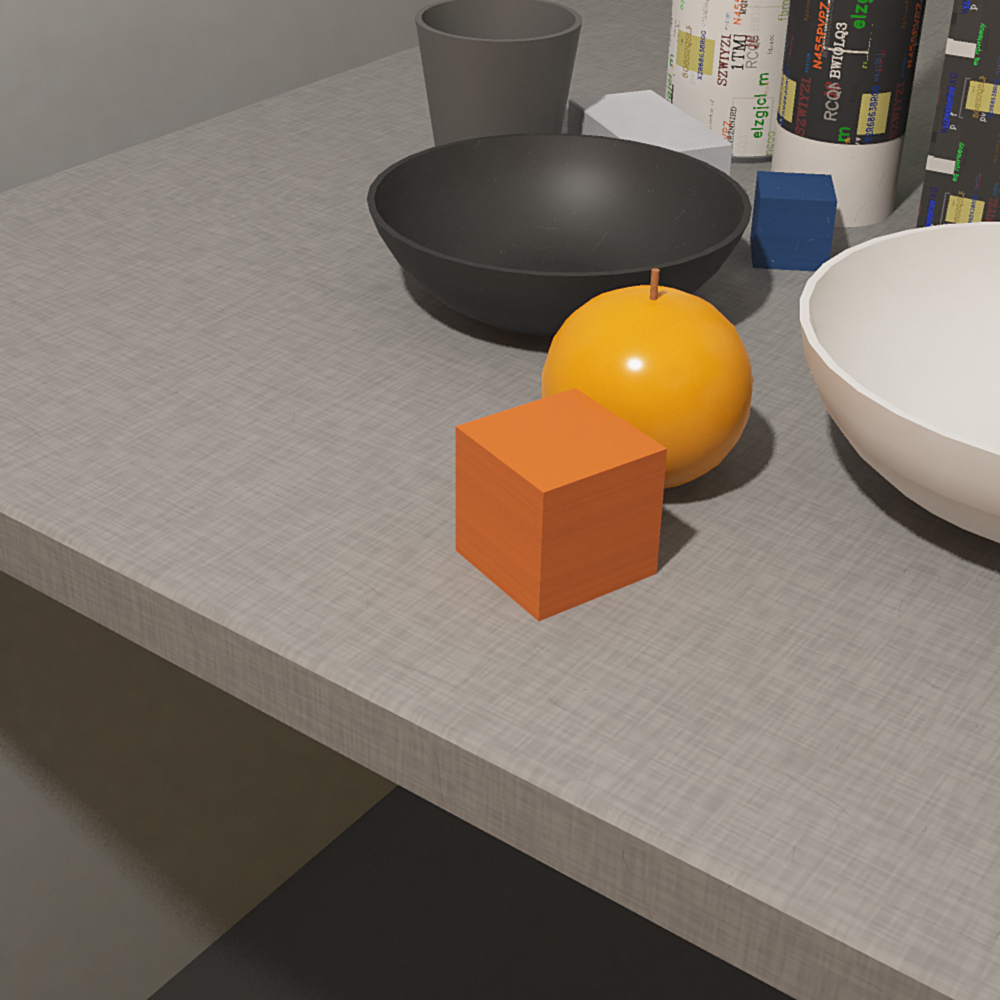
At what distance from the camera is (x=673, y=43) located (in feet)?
2.62

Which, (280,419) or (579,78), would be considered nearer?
(280,419)

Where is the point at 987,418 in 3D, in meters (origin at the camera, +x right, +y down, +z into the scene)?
(0.178, -0.030, 0.572)

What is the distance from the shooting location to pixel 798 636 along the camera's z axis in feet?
1.53

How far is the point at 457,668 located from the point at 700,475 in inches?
4.75

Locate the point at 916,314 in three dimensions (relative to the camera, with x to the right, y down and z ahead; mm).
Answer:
(155, -69, 584)

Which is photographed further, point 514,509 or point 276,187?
point 276,187

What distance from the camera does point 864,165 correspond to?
721mm

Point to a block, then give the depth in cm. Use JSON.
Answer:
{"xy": [558, 501], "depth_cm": 45.2}

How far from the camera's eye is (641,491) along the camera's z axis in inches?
18.53

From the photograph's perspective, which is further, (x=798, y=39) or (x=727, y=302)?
(x=798, y=39)

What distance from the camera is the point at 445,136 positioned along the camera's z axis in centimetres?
74.4

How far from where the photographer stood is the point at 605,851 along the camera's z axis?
0.41 metres

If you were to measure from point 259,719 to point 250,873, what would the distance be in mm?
154

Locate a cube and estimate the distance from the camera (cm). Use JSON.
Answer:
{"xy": [792, 220], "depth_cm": 68.1}

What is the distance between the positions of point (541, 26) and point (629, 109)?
5.8cm

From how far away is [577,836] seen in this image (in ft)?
1.35

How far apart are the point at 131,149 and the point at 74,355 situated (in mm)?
234

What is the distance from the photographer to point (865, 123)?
0.71m
